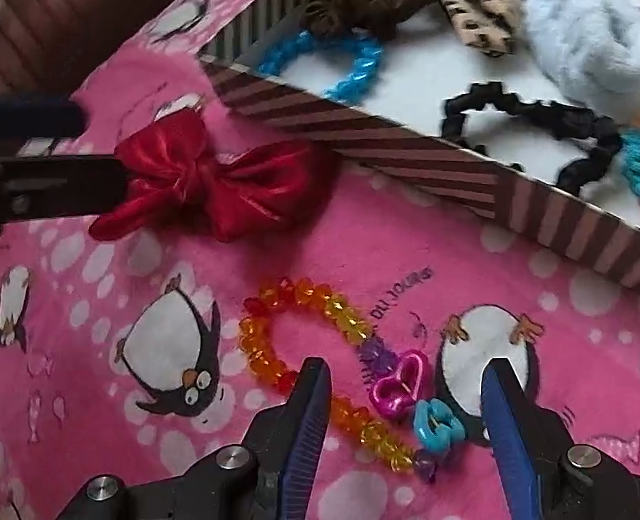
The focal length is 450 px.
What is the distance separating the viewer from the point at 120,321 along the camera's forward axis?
180 mm

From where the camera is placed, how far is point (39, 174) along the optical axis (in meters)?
0.110

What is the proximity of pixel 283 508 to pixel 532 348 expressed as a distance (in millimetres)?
98

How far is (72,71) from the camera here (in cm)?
37.7

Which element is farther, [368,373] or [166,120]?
[166,120]

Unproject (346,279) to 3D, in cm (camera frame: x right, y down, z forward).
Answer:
(0.9, 0.7, 16.1)

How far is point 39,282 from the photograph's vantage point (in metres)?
0.204

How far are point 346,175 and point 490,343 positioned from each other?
0.087 meters

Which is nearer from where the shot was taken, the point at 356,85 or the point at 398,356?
the point at 398,356

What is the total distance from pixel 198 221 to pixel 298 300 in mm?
61

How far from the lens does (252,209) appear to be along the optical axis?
0.538 feet

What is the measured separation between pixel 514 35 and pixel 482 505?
19.5 cm

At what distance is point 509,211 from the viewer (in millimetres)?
137

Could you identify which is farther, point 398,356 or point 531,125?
point 531,125

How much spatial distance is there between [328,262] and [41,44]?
1.256 feet

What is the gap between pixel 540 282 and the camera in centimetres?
14.0

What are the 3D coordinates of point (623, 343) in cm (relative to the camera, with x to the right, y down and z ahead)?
(9.9, 2.8, 12.3)

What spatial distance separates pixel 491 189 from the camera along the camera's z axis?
13.3 cm

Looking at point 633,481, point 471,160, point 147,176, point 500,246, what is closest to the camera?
point 633,481

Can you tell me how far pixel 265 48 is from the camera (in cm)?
21.4

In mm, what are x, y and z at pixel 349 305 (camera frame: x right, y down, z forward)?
(10, 16, 154)

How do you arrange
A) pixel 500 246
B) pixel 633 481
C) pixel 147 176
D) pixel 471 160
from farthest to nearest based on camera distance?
pixel 147 176
pixel 500 246
pixel 471 160
pixel 633 481

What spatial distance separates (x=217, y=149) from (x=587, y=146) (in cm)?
16.4
